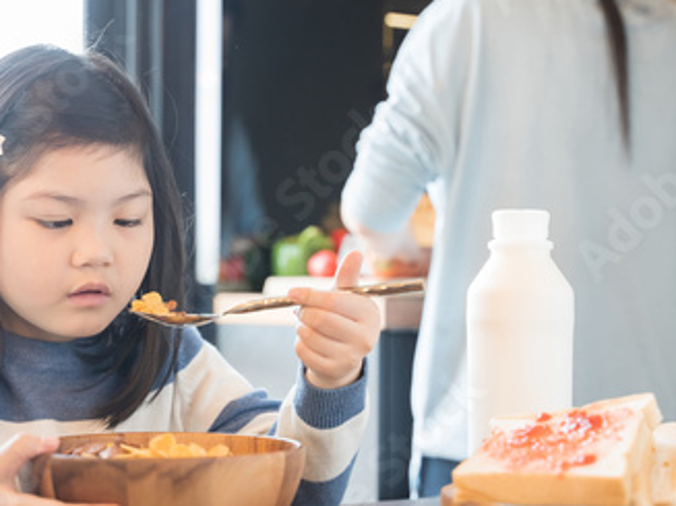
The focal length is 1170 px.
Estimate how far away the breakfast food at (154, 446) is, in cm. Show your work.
Edge pixels: (71, 450), (230, 450)
Real size ~ 10.6 cm
Size in pixels = 230 - 71 = 159 px
Depth = focal length * real size / size in pixels = 1170 * 10.6 / 159 = 78.0 cm
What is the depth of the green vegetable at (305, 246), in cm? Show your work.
Edge pixels: (271, 270), (332, 242)
Real size ~ 15.8 cm
Size in pixels = sqrt((332 - 271)**2 + (270 - 242)**2) = 67 px
Depth = focal length * real size / size in pixels = 1170 * 15.8 / 67 = 275.9 cm
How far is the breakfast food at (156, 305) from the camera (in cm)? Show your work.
Edge pixels: (131, 302), (177, 306)
Real size ~ 4.3 cm
Size in pixels = sqrt((177 - 131)**2 + (306 - 302)**2) = 46 px
Depth = focal length * real size / size in pixels = 1170 * 4.3 / 46 = 109.4 cm
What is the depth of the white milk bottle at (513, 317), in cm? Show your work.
Edge pixels: (542, 210), (469, 454)
Real size ~ 19.5 cm
Size in pixels = sqrt((542 - 469)**2 + (454 - 210)**2) = 255 px
Depth = focal length * real size / size in pixels = 1170 * 19.5 / 255 = 89.5 cm
